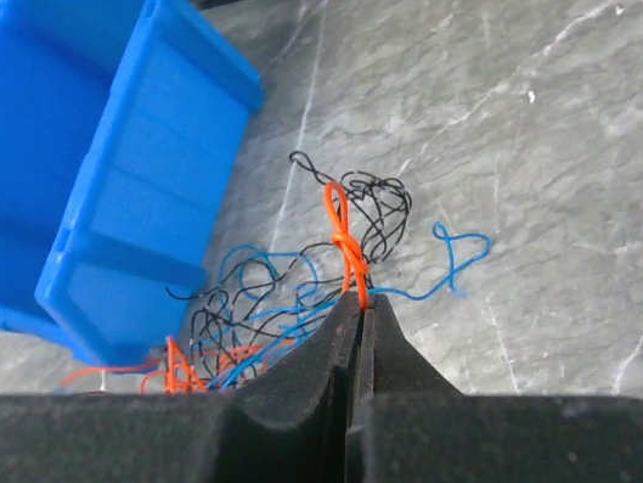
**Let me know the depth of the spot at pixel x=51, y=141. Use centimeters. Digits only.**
41.6

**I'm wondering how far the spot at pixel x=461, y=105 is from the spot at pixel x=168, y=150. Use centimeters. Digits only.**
18.5

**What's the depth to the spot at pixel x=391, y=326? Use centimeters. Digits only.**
11.4

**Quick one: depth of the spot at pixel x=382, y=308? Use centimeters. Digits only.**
12.9

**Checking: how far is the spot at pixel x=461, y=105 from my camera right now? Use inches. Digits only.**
12.8

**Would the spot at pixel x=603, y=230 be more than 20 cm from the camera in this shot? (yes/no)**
yes

